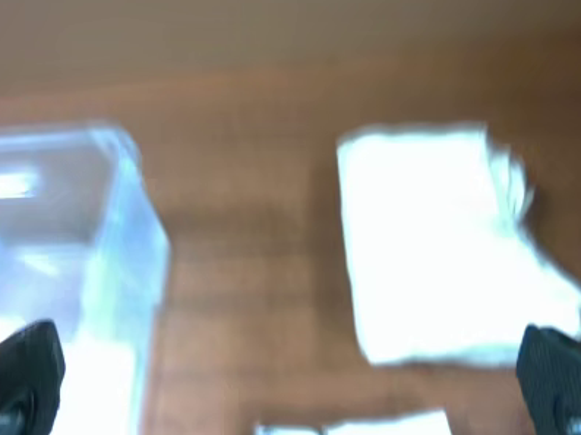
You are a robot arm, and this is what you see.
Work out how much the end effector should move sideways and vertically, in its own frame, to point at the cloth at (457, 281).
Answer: Right 10.9 cm, down 14.0 cm
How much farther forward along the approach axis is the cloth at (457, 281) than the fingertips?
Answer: 20.3 cm
